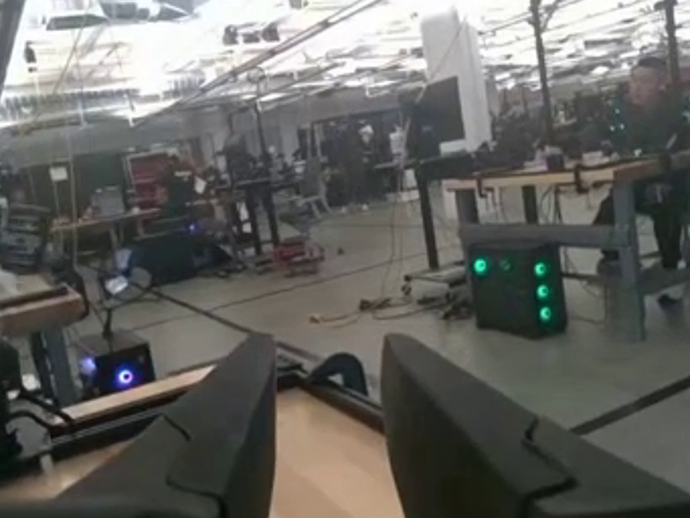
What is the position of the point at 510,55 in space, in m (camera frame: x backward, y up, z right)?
(-5.082, 1.533, 1.234)

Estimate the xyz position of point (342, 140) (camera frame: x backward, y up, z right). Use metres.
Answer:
(-5.869, 1.054, -0.033)

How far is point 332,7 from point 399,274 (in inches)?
95.24

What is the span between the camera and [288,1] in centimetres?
573.0

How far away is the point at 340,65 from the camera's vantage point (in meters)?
5.837

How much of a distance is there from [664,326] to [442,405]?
13.221 feet

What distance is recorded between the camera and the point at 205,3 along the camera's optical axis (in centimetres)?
562.5

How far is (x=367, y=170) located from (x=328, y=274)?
1.010m

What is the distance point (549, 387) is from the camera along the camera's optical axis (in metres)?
3.081

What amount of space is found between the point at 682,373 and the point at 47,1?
5.201m

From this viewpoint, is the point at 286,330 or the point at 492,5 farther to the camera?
the point at 492,5

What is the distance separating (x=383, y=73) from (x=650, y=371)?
3.624 metres

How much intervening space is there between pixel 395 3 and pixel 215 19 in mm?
1572

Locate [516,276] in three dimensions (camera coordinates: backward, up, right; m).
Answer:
(-3.771, -0.095, 0.944)

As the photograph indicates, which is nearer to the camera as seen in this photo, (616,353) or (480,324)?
(616,353)

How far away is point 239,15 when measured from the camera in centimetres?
569.7

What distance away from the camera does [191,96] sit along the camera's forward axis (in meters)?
5.649

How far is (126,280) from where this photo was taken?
5271mm

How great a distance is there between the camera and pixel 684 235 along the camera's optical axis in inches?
153.52

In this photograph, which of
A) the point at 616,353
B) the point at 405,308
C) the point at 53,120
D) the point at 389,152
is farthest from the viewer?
the point at 389,152

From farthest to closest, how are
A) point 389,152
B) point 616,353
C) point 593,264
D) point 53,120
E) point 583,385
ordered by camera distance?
point 389,152
point 53,120
point 593,264
point 616,353
point 583,385

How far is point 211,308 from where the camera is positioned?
16.256 ft
